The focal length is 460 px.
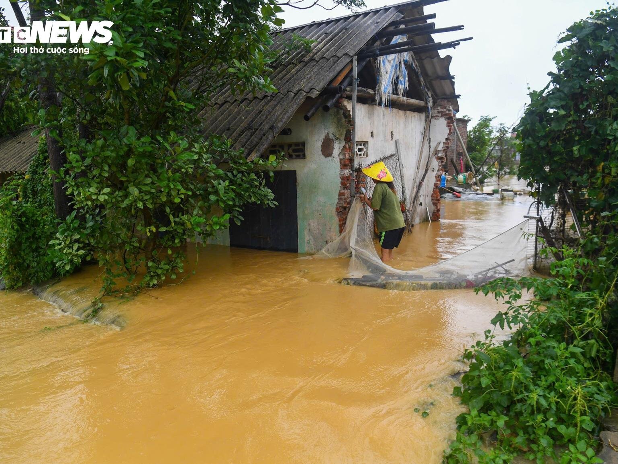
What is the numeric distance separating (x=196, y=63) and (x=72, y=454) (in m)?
4.84

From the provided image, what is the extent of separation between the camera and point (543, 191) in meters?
5.40

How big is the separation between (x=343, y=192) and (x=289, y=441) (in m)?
5.44

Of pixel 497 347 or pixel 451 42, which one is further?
pixel 451 42

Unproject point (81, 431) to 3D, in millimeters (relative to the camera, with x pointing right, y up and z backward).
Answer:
(-1736, -1519, -3454)

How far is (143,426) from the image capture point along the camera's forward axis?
3447 mm

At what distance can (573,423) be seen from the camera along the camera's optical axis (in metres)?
2.97

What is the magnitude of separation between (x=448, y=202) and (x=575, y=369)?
15.2 metres

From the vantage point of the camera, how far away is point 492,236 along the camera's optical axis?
10.7 metres

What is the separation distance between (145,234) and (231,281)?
4.84 feet

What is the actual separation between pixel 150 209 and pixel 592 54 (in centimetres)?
555

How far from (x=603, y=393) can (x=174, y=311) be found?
4.63 m

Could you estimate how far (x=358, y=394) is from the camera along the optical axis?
377 centimetres

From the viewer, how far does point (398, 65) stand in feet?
32.7

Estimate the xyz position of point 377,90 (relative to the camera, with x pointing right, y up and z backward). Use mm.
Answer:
(1371, 2823, -9120)

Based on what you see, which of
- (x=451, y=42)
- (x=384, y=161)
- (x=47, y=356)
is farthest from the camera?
(x=384, y=161)

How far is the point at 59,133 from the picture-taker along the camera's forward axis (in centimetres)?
633

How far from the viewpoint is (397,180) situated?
10.4 meters

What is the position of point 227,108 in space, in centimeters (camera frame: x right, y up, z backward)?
(-162, 243, -896)

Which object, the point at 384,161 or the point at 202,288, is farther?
the point at 384,161

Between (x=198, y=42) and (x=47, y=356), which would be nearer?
(x=47, y=356)

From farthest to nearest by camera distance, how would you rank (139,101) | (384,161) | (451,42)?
(384,161), (451,42), (139,101)

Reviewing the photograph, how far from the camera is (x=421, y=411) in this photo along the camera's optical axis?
3.48 m
